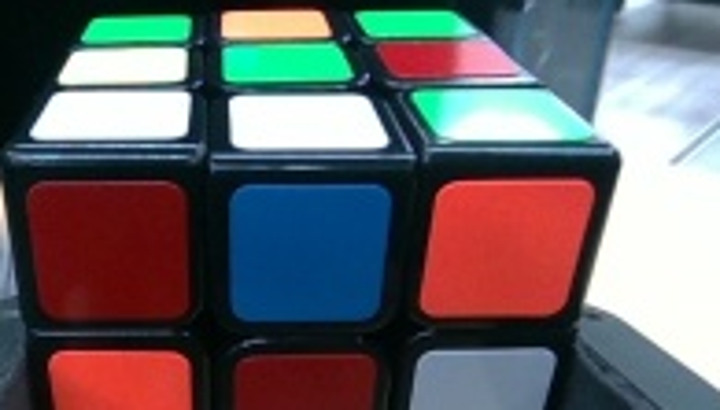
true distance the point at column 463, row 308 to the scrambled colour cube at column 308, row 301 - 16mm
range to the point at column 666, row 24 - 3525mm
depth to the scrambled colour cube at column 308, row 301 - 79mm
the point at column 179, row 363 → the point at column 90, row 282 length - 13mm
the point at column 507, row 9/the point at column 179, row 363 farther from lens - the point at column 507, row 9
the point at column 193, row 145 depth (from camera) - 73mm
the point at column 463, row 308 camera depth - 82mm
